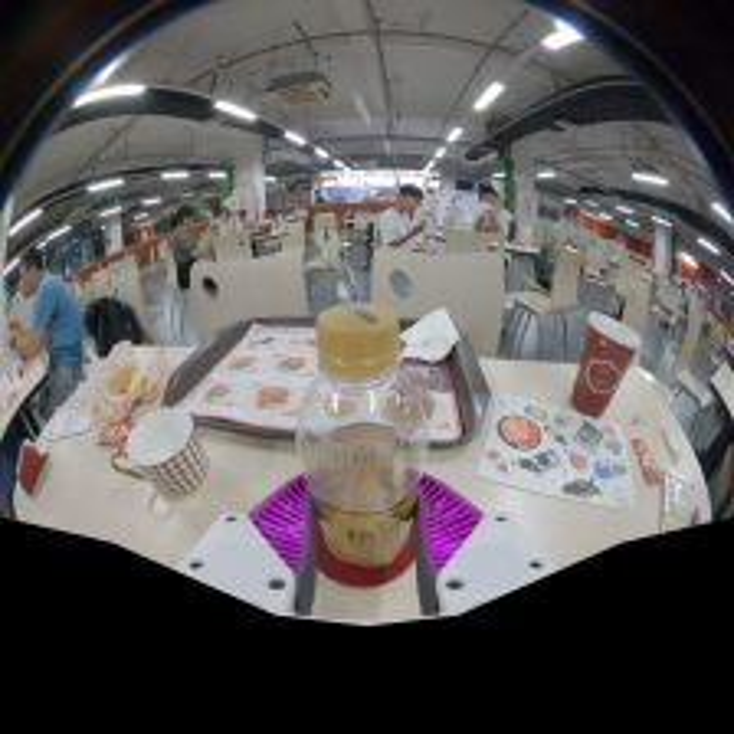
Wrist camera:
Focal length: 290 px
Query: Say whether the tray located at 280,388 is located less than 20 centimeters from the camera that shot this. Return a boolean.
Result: False
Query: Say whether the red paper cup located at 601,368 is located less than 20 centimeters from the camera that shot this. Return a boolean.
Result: False
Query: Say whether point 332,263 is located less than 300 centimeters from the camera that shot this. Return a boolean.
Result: True
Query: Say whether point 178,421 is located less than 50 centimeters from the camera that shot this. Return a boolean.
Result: True
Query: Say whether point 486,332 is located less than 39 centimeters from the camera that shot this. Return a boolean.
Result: False
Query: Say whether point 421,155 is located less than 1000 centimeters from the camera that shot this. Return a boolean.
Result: True
